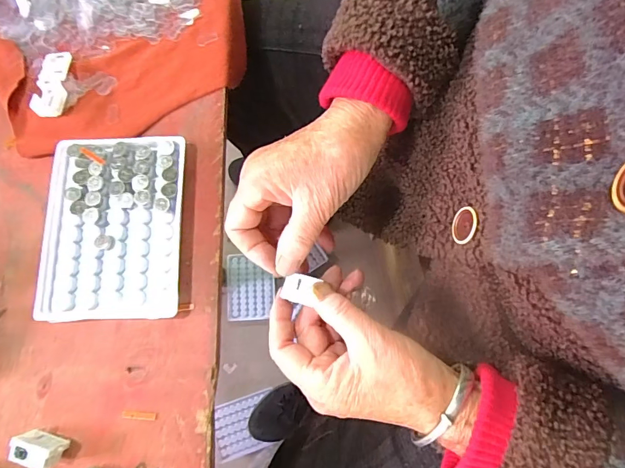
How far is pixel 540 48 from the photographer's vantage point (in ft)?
0.549

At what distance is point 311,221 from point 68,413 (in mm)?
204

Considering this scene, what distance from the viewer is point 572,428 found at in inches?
8.48

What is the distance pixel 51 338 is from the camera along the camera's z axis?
0.940 feet

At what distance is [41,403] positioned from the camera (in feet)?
0.907

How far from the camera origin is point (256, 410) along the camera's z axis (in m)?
0.742

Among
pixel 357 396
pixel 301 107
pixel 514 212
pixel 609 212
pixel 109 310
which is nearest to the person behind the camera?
pixel 609 212

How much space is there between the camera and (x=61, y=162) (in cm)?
30.2

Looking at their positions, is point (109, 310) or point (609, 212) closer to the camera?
point (609, 212)

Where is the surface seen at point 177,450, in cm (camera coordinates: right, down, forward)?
(-8.6, 13.9, 26.6)

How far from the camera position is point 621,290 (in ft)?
0.456

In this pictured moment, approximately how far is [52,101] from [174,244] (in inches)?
6.00

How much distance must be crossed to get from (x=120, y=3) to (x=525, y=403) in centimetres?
41.4

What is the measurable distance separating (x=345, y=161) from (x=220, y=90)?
0.453 ft

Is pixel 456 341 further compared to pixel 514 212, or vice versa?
pixel 456 341

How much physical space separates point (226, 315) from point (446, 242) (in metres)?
0.619

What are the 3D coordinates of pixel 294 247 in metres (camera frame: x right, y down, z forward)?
(-0.011, 0.009, 0.268)

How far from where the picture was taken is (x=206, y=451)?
0.265 meters

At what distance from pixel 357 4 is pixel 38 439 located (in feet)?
1.115

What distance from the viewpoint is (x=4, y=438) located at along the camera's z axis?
0.272 m

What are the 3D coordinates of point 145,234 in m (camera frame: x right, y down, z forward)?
(-0.118, 0.001, 0.294)

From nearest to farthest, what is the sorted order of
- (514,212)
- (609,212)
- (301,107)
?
1. (609,212)
2. (514,212)
3. (301,107)
